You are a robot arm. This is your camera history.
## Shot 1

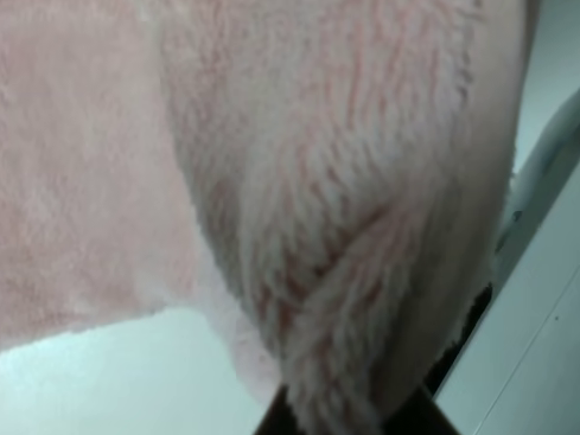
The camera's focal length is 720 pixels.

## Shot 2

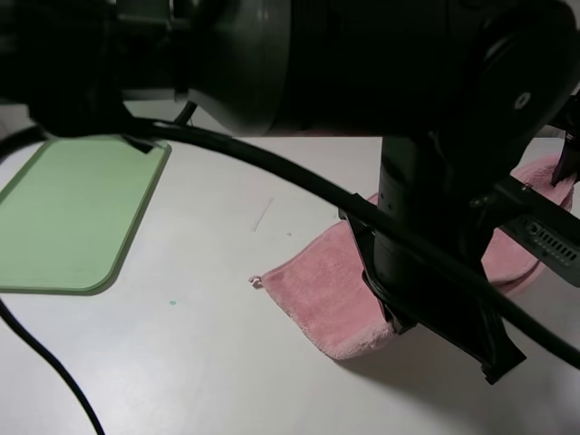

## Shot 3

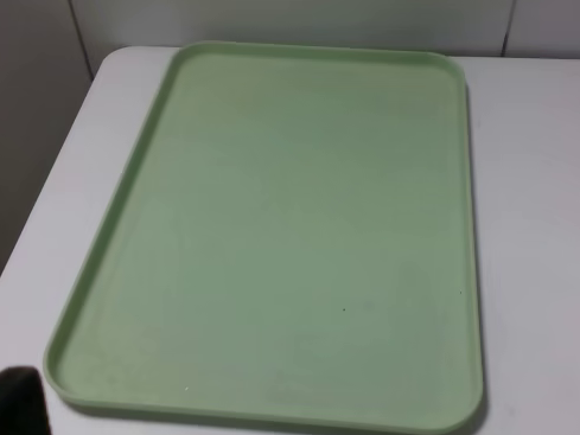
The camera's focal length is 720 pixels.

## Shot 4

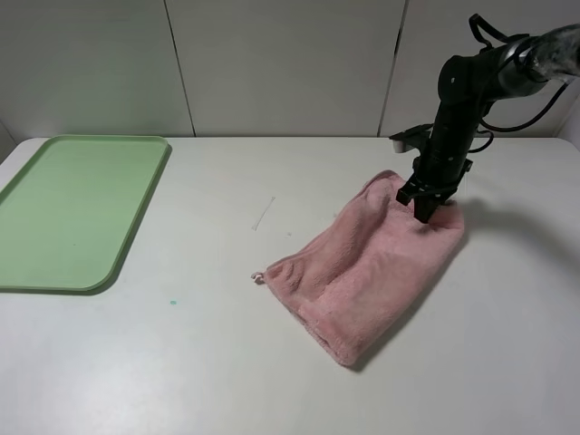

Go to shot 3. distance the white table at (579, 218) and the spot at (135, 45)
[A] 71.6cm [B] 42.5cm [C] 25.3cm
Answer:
B
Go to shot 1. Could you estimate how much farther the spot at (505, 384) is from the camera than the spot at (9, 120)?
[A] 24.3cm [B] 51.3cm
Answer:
A
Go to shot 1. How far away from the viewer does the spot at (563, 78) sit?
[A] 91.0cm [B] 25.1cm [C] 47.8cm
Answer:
B
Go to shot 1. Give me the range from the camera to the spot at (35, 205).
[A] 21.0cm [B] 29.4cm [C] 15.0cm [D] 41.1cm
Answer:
A
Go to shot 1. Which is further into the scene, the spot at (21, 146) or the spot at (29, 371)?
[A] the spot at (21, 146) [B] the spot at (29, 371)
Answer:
B
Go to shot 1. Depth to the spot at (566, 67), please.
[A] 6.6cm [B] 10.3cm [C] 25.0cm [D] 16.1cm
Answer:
C
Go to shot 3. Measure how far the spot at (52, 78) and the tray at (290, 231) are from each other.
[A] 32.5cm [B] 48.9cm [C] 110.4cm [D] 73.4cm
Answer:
A
